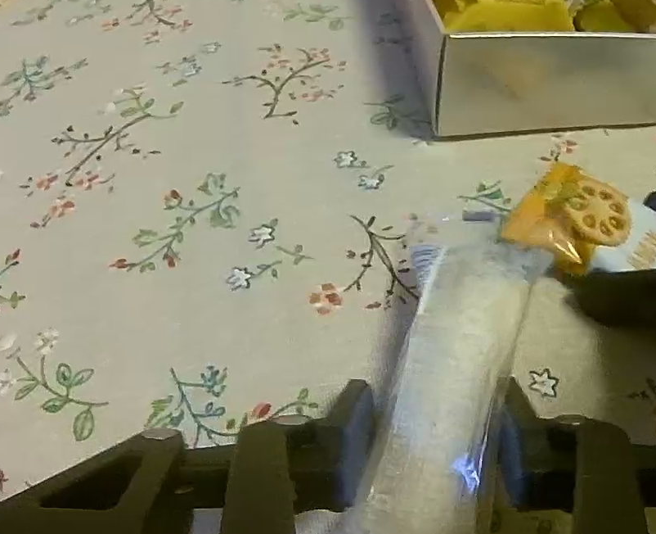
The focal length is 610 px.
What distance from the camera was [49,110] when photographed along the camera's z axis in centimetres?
26.5

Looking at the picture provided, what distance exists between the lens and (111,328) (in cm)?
19.3

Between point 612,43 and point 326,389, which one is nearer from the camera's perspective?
point 326,389

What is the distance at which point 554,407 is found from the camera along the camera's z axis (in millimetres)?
166

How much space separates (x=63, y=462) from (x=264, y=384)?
2.67 inches

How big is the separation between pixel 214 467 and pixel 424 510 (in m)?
0.05

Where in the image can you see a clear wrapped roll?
(461, 337)

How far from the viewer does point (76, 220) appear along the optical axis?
0.22 meters

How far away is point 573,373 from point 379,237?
0.259ft

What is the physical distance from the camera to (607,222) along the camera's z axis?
0.18 meters

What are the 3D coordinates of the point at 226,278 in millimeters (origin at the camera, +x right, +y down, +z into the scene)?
(-34, 4, 202)

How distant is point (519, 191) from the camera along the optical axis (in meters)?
0.22

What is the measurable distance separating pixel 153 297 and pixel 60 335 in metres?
0.04

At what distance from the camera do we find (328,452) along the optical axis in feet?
0.34

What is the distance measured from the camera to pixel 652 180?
21.6 cm

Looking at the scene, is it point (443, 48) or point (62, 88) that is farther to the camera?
point (62, 88)

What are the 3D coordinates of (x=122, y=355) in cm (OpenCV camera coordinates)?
(-6.7, 2.8, 18.7)

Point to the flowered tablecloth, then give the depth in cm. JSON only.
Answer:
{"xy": [126, 141], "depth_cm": 24.7}

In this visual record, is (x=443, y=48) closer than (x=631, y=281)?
No
